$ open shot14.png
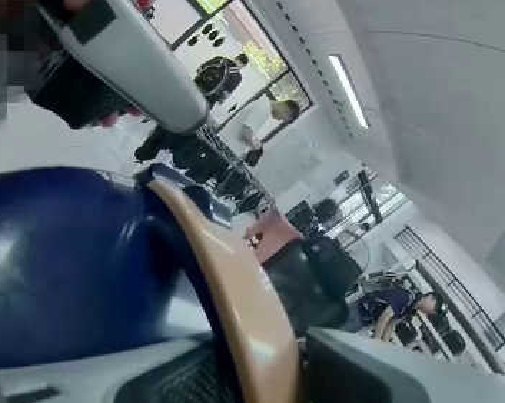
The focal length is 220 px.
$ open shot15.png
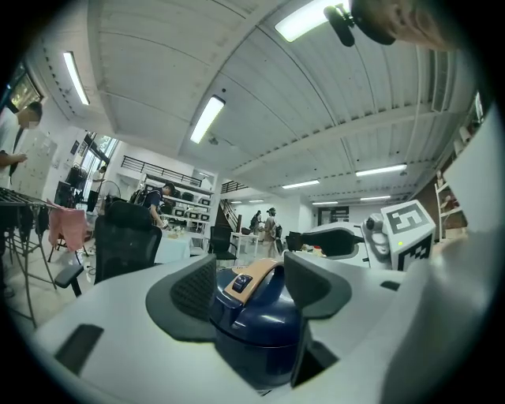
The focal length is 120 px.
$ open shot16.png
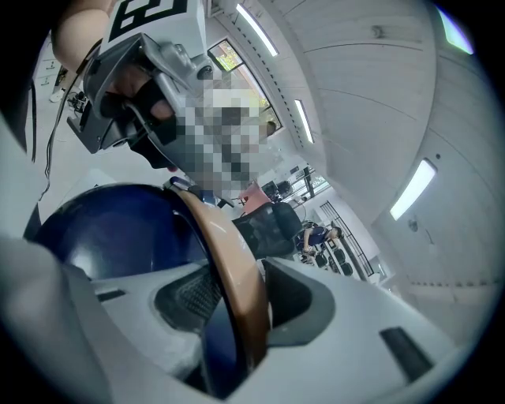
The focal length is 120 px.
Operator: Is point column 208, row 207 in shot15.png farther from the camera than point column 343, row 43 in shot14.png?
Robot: Yes.
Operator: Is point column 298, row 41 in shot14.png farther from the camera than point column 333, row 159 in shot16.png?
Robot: Yes.
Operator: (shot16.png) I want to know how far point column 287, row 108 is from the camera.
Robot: 3.17 meters.
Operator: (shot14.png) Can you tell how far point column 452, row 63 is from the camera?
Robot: 1.18 meters.
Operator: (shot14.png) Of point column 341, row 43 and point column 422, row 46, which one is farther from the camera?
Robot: Point column 341, row 43.
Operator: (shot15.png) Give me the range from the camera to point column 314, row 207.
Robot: 5.40 meters.
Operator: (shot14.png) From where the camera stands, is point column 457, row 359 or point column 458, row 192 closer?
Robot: Point column 457, row 359.
